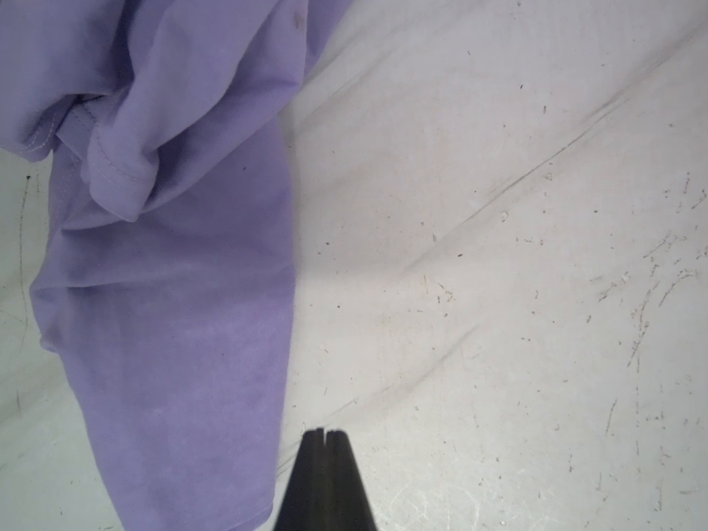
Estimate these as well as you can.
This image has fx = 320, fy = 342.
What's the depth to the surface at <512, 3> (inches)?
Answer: 8.0 in
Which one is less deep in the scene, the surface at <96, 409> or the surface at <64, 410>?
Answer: the surface at <96, 409>
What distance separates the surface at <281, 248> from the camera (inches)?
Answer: 7.2 in
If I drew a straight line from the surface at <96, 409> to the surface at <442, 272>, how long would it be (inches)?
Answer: 7.6 in
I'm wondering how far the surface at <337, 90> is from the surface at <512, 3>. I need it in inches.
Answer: 4.6 in
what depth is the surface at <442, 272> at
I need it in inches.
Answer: 7.7 in
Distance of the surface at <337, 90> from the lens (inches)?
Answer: 8.0 in
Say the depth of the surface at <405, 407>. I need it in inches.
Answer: 7.5 in
